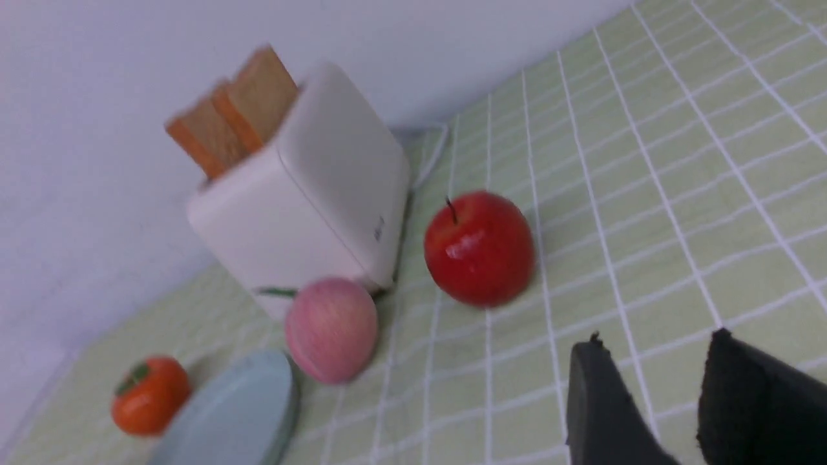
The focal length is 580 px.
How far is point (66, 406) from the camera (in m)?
0.921
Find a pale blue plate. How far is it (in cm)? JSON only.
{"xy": [230, 427], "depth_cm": 54.2}
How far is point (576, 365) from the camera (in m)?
0.103
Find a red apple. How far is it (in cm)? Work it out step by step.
Position in the image: (478, 234)
Edge pixels: (462, 195), (496, 305)
Span in the image = √((496 − 462)² + (305 − 195)²) = 115 px
Physical span ≈ 8.4 cm
Depth = focal length × physical span ÷ span in the image = 580 × 8.4 ÷ 115 = 42.4 cm
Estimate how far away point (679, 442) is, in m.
0.280
